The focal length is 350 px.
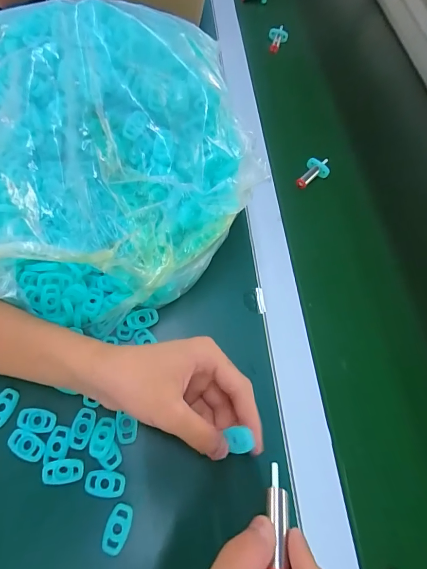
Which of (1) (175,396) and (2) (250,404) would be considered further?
(2) (250,404)

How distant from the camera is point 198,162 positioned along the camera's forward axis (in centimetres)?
35.2

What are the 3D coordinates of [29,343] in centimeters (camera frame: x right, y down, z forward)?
(-14.4, 4.5, 26.9)

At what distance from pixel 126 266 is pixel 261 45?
698mm

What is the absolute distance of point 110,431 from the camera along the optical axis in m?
0.312

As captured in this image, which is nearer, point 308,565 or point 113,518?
point 308,565

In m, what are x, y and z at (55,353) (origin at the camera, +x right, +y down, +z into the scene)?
(-0.122, 0.052, 0.266)

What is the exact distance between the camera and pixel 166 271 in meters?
0.314

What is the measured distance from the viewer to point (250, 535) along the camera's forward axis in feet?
0.666

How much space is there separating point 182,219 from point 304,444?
10.14 inches

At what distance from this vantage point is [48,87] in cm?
32.3

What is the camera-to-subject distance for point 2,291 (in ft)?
0.991

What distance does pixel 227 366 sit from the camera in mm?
286

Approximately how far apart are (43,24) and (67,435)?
395 millimetres

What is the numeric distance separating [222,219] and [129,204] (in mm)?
89

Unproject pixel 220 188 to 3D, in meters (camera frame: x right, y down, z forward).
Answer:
(0.004, -0.085, 0.303)

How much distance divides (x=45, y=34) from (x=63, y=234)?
222mm

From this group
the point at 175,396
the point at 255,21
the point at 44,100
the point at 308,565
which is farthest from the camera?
the point at 255,21

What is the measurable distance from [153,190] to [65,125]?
128mm

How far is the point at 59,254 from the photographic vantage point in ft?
0.900

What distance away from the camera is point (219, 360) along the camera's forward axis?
28.6 centimetres

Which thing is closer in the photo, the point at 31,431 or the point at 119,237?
the point at 119,237

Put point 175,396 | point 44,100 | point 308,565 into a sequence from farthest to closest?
1. point 44,100
2. point 175,396
3. point 308,565
